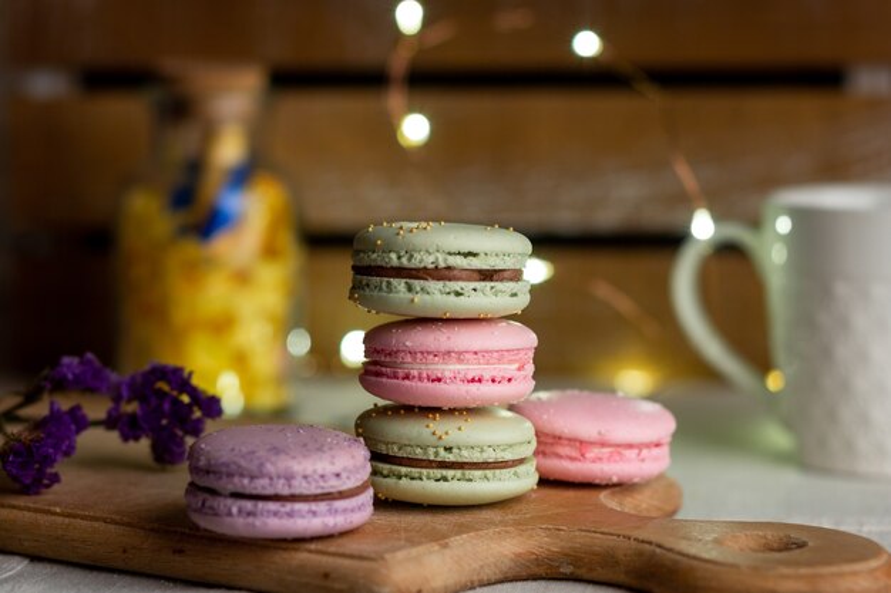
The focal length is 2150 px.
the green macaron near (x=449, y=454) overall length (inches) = 1.8
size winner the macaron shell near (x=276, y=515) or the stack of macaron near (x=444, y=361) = stack of macaron
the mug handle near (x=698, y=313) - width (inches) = 1.3
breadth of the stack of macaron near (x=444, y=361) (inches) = 1.8
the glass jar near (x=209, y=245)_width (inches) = 2.5
